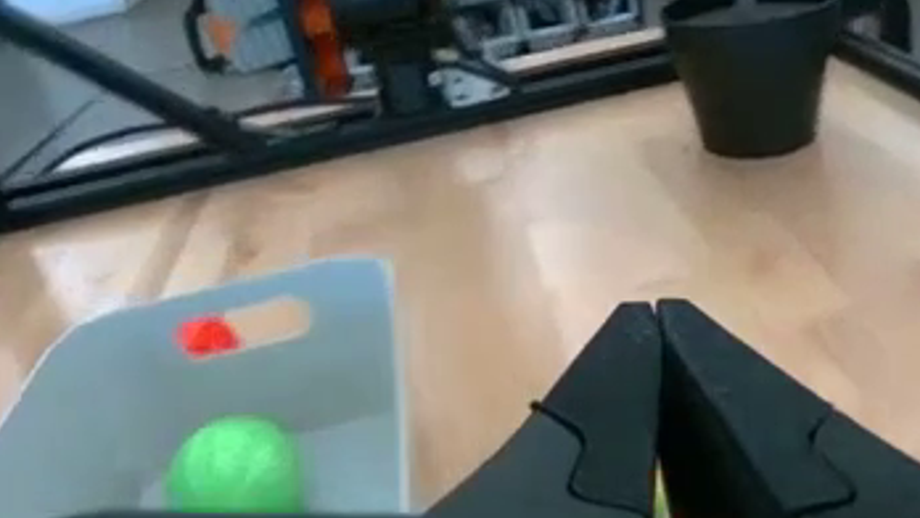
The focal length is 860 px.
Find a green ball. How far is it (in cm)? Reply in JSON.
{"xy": [236, 458], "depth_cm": 31.0}
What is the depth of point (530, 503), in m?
0.058
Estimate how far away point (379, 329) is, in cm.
36.7
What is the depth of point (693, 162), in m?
0.590
